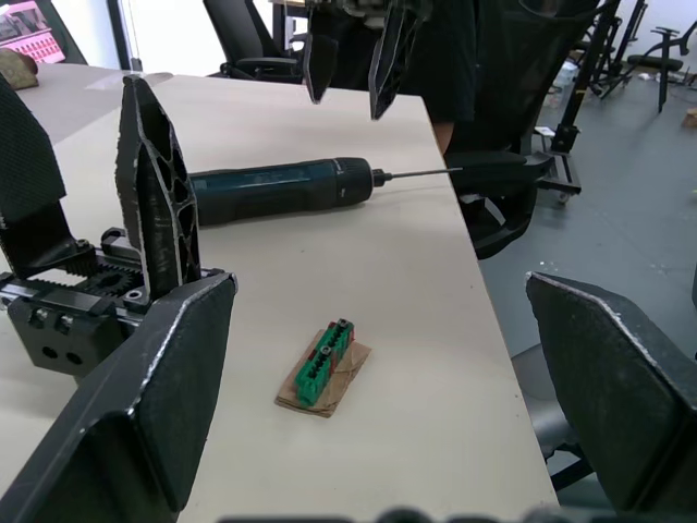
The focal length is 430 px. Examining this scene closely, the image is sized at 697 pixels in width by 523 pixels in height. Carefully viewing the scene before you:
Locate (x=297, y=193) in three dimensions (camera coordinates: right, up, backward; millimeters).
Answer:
(-38, 51, -329)

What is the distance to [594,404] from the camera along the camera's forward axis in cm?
7.3

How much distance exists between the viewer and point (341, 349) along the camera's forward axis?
21.3 cm

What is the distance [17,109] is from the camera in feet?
0.462

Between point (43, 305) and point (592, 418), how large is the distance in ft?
0.541

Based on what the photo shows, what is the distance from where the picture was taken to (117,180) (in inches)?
5.10

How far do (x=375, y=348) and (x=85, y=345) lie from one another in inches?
5.39

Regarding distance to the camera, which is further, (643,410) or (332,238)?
(332,238)

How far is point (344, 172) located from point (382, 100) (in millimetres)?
63

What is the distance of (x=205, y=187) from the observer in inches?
11.93

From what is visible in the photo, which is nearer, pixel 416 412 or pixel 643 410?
pixel 643 410

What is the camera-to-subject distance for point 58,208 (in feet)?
0.550

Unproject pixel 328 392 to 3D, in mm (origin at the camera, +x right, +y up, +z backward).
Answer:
(-9, -62, -201)

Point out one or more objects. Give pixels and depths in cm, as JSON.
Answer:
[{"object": "small green-and-brown block", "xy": [321, 368], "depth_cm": 19.7}]

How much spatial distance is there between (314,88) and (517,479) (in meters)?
0.292

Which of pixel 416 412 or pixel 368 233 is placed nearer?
pixel 416 412

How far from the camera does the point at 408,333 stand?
242 millimetres

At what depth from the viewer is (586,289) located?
0.082 meters
